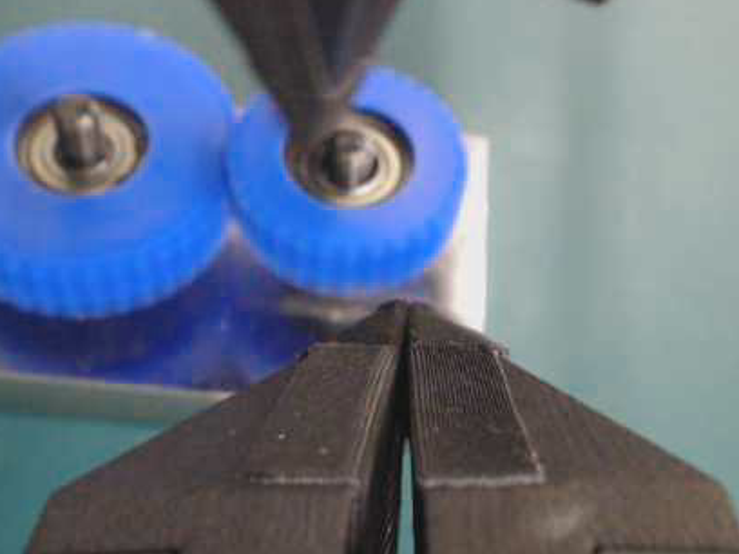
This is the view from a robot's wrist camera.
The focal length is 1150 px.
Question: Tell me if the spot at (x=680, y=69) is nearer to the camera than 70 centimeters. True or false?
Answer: true

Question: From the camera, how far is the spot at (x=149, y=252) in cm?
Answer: 28.3 centimeters

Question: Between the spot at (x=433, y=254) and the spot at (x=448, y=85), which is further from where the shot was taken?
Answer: the spot at (x=448, y=85)

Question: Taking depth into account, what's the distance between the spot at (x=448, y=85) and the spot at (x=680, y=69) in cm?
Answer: 8.7 centimeters

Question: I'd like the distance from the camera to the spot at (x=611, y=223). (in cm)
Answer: 37.6 centimeters

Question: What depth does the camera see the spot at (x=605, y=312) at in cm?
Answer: 35.9 centimeters

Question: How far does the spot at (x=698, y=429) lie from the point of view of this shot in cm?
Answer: 34.0 centimeters

